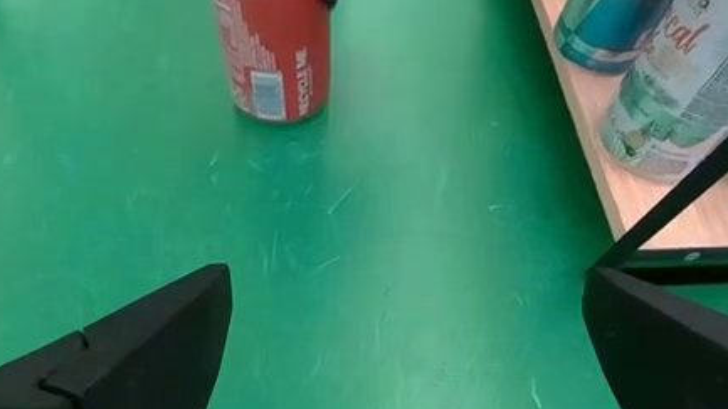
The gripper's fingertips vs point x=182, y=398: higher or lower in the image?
higher

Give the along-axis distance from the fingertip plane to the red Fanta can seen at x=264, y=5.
18.7 cm

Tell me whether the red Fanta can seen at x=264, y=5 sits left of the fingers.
yes

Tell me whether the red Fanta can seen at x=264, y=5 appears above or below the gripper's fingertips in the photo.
above

